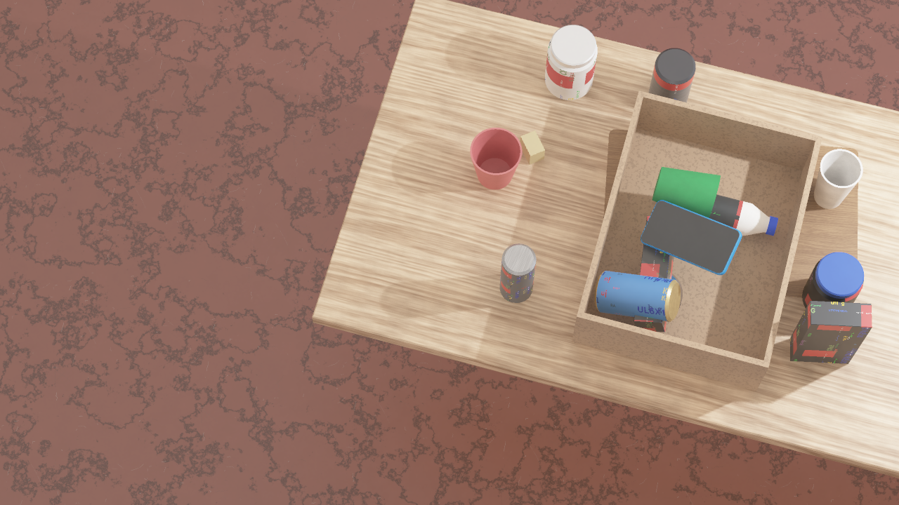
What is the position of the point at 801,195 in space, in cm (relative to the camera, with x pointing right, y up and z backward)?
(55.6, 9.0, -293.2)

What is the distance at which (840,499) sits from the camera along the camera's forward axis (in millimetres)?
3595

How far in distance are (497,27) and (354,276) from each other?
51.0 cm

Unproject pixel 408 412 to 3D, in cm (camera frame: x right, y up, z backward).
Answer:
(-8.1, -31.5, -365.8)

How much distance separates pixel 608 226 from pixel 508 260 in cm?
19.3

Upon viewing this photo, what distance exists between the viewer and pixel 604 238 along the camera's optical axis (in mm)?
2887

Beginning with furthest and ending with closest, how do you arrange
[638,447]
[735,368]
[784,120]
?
[638,447]
[784,120]
[735,368]

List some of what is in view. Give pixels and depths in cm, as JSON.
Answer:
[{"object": "jar", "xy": [571, 62], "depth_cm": 298.8}, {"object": "phone", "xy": [691, 237], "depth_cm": 287.7}]

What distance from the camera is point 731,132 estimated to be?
300.1 centimetres

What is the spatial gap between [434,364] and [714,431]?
0.567 meters

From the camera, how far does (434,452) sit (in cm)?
362.9

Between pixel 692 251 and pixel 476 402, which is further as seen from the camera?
pixel 476 402

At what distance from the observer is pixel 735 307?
9.742ft

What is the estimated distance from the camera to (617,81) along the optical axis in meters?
3.120

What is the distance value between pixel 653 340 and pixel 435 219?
0.428 metres

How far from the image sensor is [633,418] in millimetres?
3654

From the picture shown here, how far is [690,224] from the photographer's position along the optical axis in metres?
2.883

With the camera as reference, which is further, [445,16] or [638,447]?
[638,447]
